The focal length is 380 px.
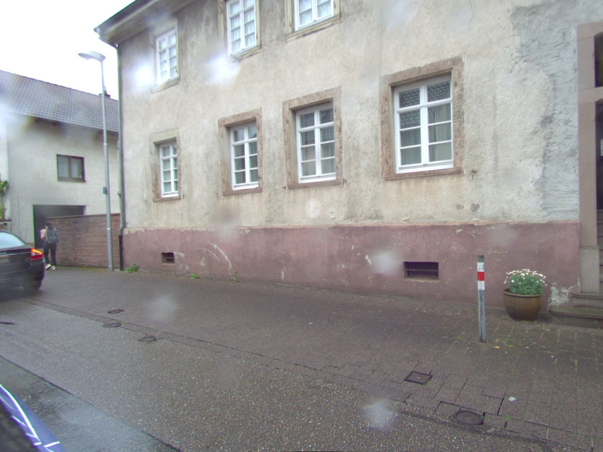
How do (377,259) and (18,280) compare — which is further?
(18,280)

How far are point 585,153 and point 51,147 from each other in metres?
22.3

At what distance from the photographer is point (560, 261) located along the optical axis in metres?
4.76

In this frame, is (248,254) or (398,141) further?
(248,254)

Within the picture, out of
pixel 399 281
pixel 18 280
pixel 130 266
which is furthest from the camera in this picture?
pixel 130 266

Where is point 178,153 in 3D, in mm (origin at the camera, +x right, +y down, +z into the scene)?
(-3145, -1792, 9764)

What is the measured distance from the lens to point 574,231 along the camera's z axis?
466 cm

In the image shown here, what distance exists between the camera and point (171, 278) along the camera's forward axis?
32.2 feet

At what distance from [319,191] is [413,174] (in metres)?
1.85

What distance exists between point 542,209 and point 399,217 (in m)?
2.03

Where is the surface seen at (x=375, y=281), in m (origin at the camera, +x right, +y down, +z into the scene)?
(1.26, 0.92, 6.39)

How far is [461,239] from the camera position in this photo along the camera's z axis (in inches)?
216

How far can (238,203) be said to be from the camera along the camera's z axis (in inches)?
334

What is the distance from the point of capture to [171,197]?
9900 millimetres

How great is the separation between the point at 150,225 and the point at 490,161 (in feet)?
28.9

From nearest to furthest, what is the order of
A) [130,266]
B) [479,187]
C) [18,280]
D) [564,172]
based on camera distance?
[564,172], [479,187], [18,280], [130,266]

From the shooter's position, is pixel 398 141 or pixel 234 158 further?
pixel 234 158

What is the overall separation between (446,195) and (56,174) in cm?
2045

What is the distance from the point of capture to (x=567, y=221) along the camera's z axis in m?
4.72

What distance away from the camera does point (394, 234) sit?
615 cm

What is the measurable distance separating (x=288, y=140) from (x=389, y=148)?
2257 millimetres

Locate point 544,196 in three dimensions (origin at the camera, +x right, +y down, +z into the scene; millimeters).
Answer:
(3260, -384, 4891)

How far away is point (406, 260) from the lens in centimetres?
608
